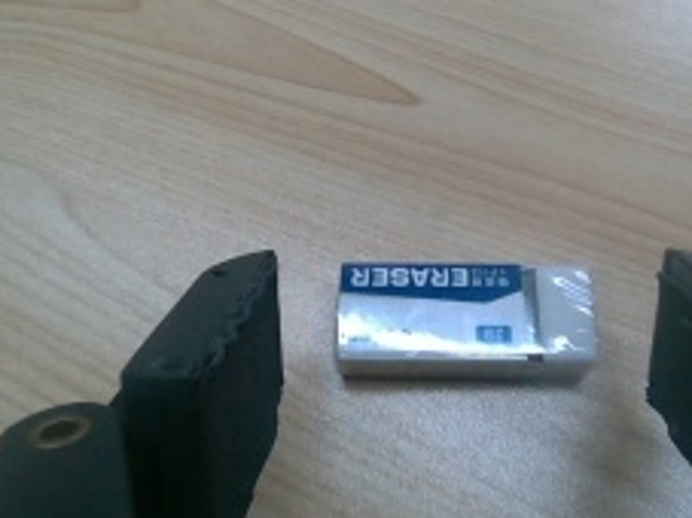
(1) I'm curious how long the small white eraser is.
Solution: 0.041 m
